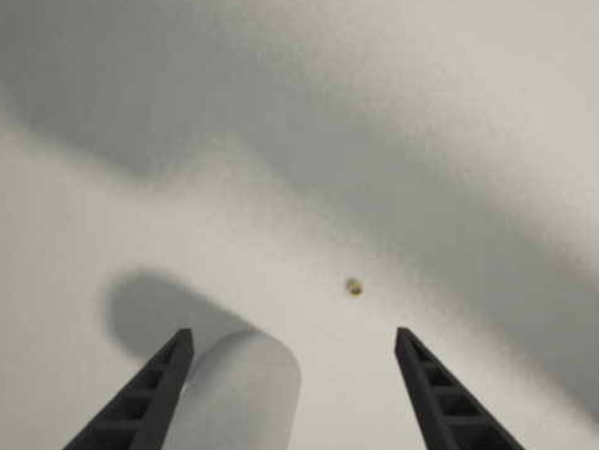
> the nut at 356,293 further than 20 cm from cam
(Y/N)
Y
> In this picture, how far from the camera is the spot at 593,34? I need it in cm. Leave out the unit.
19.7
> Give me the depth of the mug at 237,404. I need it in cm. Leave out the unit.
20.8
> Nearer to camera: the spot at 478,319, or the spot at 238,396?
spot at 238,396
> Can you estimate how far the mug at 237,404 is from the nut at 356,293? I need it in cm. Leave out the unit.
10.3
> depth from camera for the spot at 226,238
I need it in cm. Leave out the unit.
26.1
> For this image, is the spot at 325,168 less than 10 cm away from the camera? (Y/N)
N
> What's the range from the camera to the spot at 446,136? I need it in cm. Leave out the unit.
22.2
